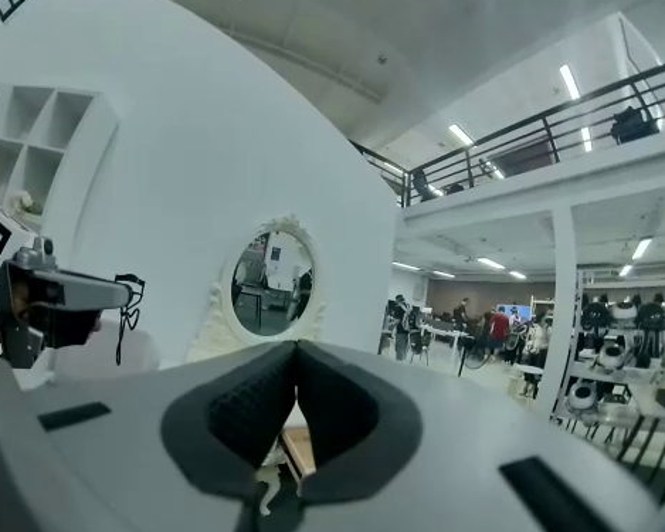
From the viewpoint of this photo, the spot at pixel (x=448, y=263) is 6.36 metres away.
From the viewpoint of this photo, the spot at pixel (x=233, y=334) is 0.98 metres away.
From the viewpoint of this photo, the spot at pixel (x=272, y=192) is 1.08 metres away.
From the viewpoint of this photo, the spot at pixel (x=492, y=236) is 3.59 metres away.
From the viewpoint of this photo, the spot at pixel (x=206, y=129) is 0.87 metres away.
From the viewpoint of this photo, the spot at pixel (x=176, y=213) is 0.84 metres away.
